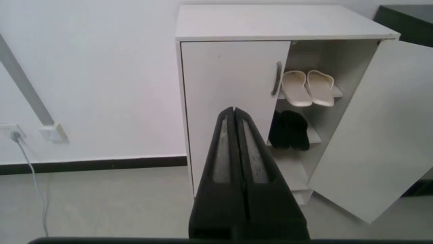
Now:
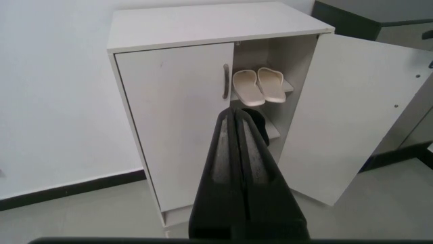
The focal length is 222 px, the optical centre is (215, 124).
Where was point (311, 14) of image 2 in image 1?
[374, 19]
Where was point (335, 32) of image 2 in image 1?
[400, 39]
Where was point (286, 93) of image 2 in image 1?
[335, 98]
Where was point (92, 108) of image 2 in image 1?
[146, 92]
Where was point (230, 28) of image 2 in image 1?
[288, 27]
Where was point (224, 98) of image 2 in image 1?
[272, 95]
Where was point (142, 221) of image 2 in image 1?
[175, 203]
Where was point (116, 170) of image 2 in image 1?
[157, 153]
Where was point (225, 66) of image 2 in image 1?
[278, 63]
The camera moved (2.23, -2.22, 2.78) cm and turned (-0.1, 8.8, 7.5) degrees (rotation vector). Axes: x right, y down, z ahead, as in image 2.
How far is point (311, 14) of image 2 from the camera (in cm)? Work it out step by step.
In image 1: (374, 19)
Lens distortion: small
Without the rotation = (374, 19) rotated by (0.1, -8.8, -7.5) degrees = (314, 11)
Disparity in x = 314 - 311 = 3 px, too small to triangulate
Estimated depth ≈ 69.5 cm
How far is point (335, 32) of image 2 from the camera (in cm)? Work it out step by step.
In image 1: (400, 39)
Lens distortion: small
Without the rotation = (400, 39) rotated by (0.1, -8.8, -7.5) degrees = (338, 28)
Disparity in y = 28 - 32 = -4 px, too small to triangulate
Estimated depth ≈ 62.0 cm
